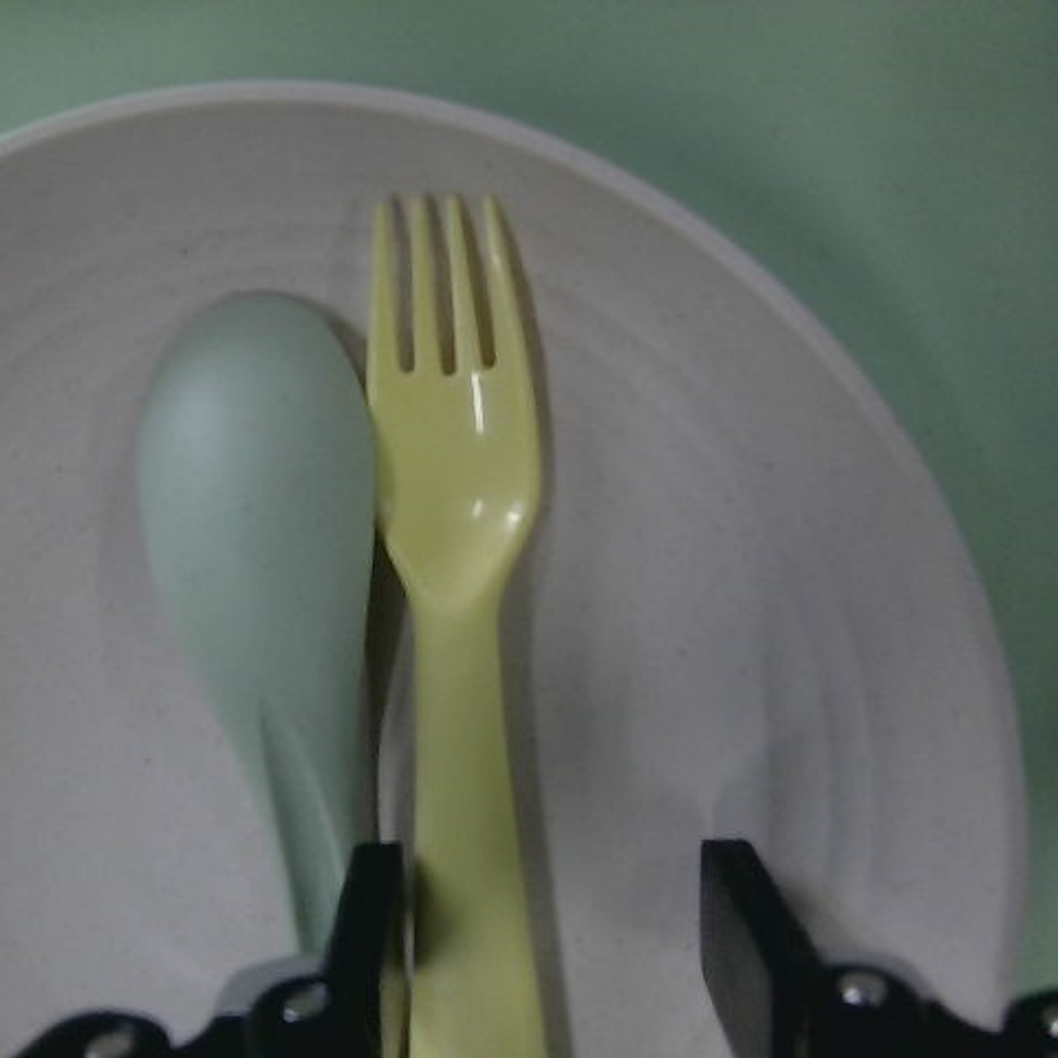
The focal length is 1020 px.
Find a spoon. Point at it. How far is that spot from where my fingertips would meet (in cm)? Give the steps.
Where the fingertips would meet: pixel (550, 900), depth ≈ 16.0 cm
Spoon: pixel (256, 483), depth ≈ 14.6 cm
Forward = object depth - fingertip depth = 14.6 - 16.0 = -1.4 cm
Right of the fingertips ≈ -4.3 cm
Down from the fingertips ≈ -6.5 cm
Distance = √(forward² + right² + down²) = √((-1.4)² + (-4.3)² + (-6.5)²) = 7.9 cm
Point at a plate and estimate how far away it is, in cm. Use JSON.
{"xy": [16, 838], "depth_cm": 16.5}
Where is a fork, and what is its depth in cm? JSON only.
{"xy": [452, 406], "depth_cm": 15.2}
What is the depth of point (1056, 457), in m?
0.15
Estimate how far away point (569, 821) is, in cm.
15.7
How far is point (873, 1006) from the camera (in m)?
0.11
